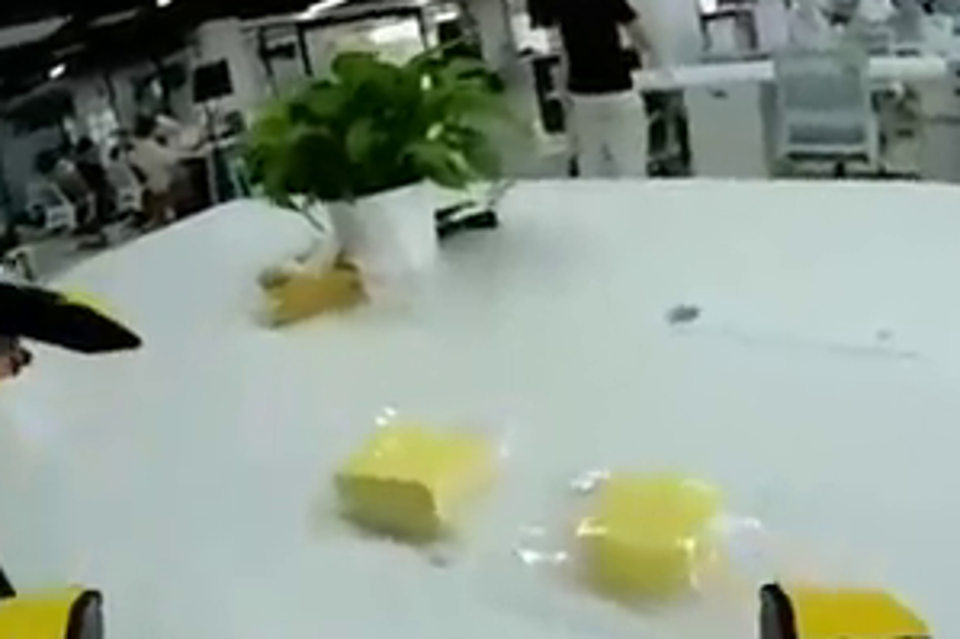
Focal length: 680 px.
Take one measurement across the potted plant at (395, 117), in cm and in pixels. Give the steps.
Physical size: about 28.8 cm
Opposite edges: (324, 212), (448, 48)
Size in the image = sqrt((448 - 324)^2 + (212 - 48)^2) = 206 px
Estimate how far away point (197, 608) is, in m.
0.391
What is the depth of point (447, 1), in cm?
540.8
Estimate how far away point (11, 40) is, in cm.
480.1
